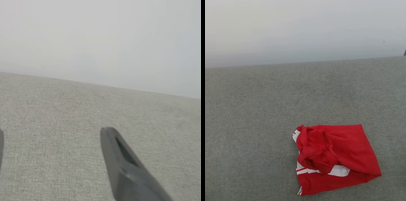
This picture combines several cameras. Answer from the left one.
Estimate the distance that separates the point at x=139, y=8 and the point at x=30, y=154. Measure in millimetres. Around 472 millimetres, point to point.
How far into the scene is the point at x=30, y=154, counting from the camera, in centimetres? Looks like 26.8 centimetres.
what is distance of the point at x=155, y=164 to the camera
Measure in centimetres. 30.7 centimetres from the camera.
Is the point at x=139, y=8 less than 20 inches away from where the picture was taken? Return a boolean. False
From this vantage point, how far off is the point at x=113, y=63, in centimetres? I'd say 65.9 centimetres.
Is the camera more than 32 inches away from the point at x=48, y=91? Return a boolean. False
